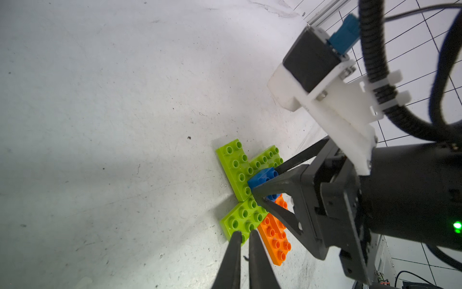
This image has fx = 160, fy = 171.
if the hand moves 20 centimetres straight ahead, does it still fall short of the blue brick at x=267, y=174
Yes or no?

no

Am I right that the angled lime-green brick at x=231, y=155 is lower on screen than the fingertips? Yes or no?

No.

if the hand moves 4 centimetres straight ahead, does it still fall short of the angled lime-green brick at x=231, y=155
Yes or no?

yes

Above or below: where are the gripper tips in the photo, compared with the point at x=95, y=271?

The gripper tips appear above the point at x=95, y=271 in the photo.

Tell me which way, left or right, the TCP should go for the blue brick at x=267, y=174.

My answer: right.

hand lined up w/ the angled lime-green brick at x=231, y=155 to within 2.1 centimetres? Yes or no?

yes

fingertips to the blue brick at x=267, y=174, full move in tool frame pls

Go 3.4 centimetres to the right, 2.4 centimetres down and 8.9 centimetres forward.

